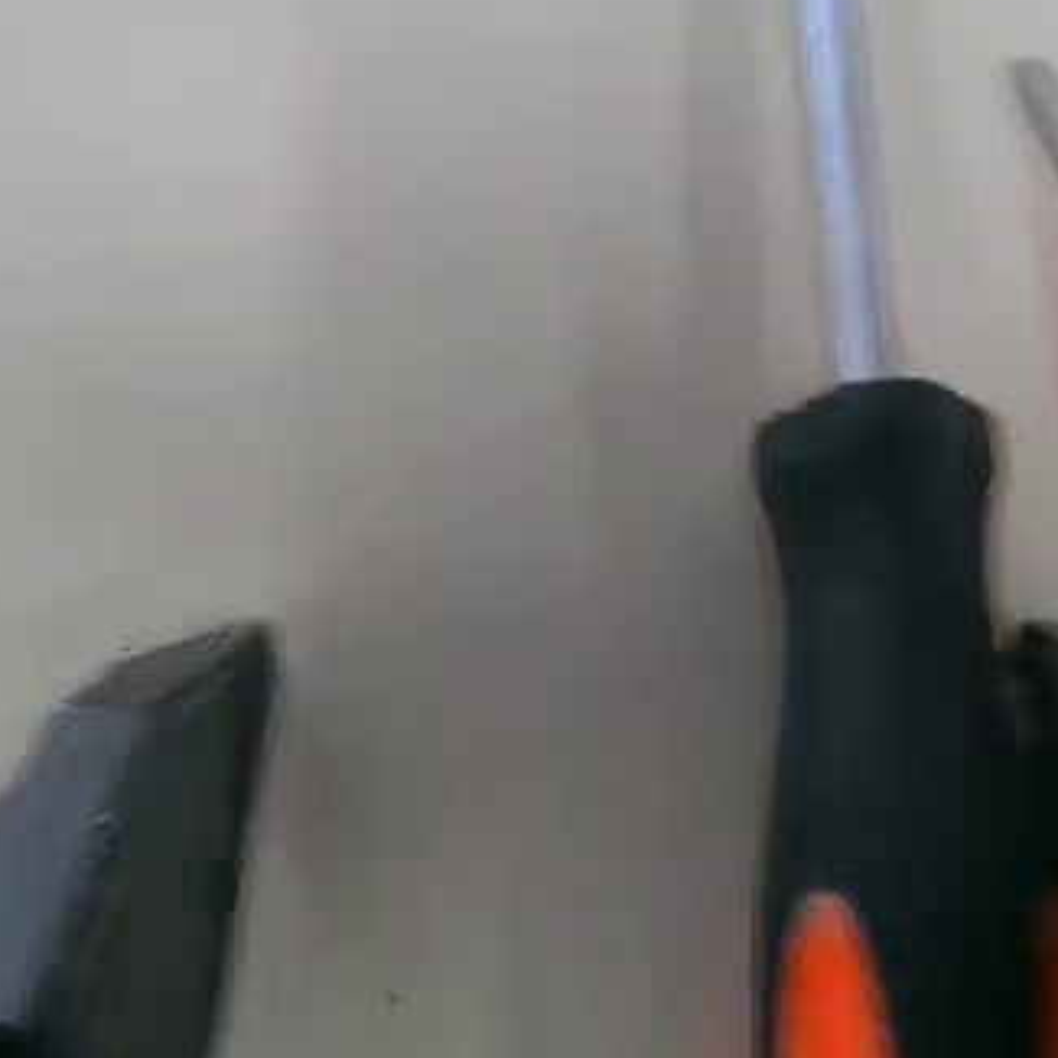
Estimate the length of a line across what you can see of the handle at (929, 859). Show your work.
Physical size ≈ 1.9 cm
Opposite edges: (762, 869), (1035, 853)
Size in pixels = sqrt((1035 - 762)^2 + (869 - 853)^2) = 273 px
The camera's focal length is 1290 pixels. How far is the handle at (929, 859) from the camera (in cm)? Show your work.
Distance from the camera = focal length * physical size / size in pixels = 1290 * 1.9 / 273 = 9.0 cm
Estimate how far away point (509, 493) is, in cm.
10.9
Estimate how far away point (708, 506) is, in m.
0.111
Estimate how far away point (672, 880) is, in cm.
10.2
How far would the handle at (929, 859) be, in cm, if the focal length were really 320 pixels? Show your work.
Distance from the camera = focal length * physical size / size in pixels = 320 * 1.9 / 273 = 2.2 cm
